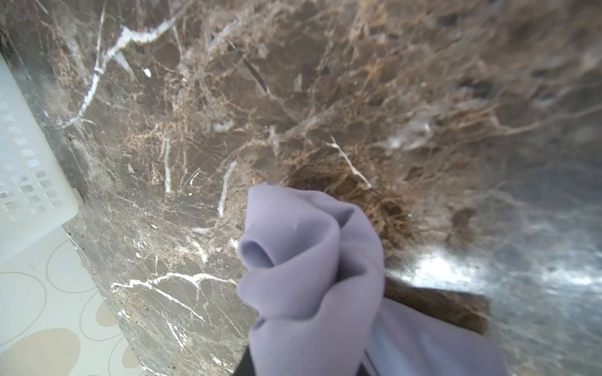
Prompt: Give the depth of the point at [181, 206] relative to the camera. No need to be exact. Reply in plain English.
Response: Somewhere near 16 cm.

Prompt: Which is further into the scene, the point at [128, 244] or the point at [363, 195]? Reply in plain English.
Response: Looks like the point at [128, 244].

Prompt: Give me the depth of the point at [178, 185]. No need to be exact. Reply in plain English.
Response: 15 cm, roughly.

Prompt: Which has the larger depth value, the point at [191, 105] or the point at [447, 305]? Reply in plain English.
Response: the point at [191, 105]

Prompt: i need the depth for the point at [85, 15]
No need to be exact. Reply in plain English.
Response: About 13 cm.

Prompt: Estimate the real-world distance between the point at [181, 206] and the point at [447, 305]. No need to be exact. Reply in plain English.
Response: Around 17 cm, point to point.

